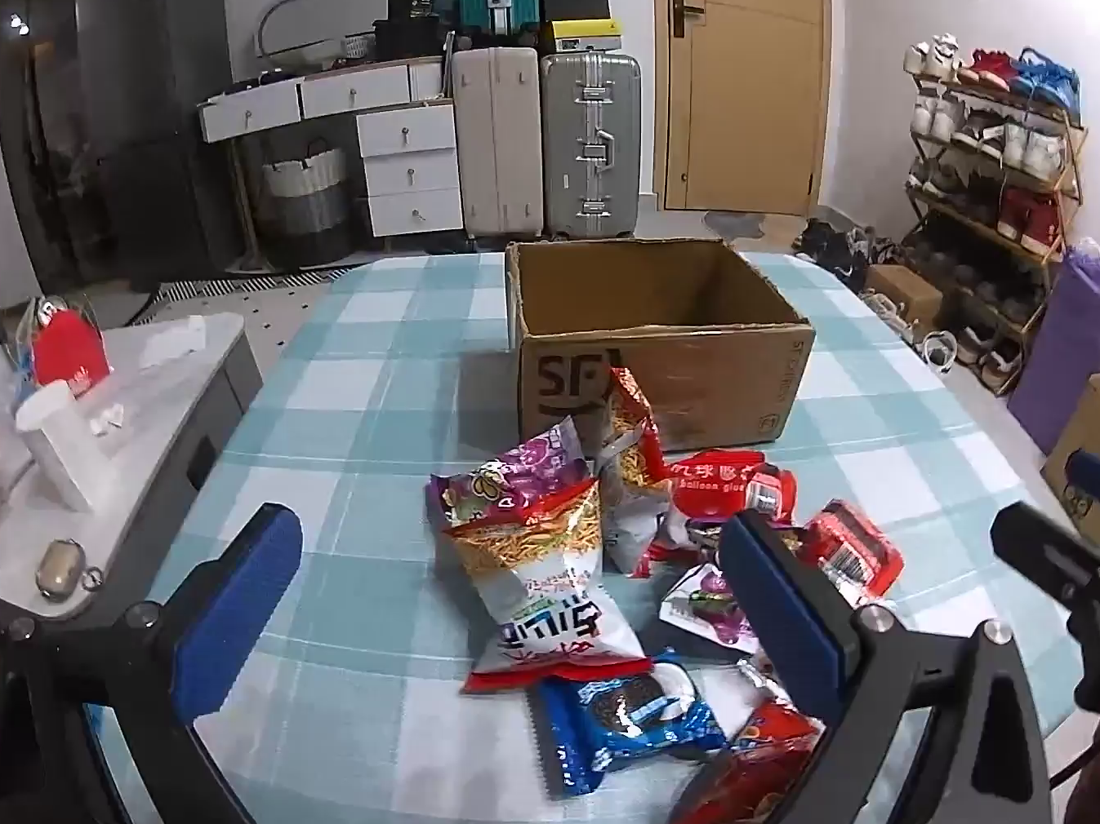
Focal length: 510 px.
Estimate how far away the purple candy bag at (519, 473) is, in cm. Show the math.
Real span ≈ 12.8 cm
Edges: (434, 509), (581, 447)
Span in the image = √((581 − 434)² + (509 − 447)²) = 160 px
Distance = focal length × real span ÷ span in the image = 510 × 12.8 ÷ 160 = 40.8 cm
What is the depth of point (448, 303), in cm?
71.6
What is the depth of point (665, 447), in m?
0.437
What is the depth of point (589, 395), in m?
0.408
